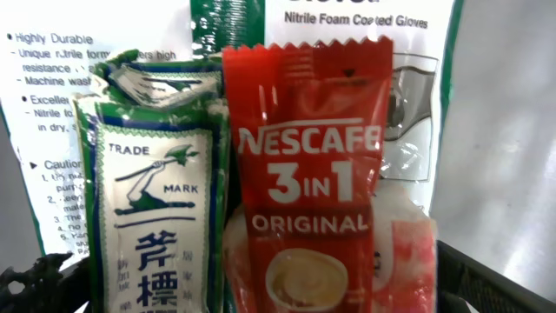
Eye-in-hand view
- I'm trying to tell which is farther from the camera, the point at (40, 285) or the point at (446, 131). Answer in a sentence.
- Measured from the camera, the farther of the point at (40, 285) and the point at (446, 131) is the point at (446, 131).
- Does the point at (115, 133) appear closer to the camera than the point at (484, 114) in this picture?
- Yes.
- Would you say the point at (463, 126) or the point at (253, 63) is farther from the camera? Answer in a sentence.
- When the point at (463, 126) and the point at (253, 63) are compared by camera distance, the farther is the point at (463, 126).
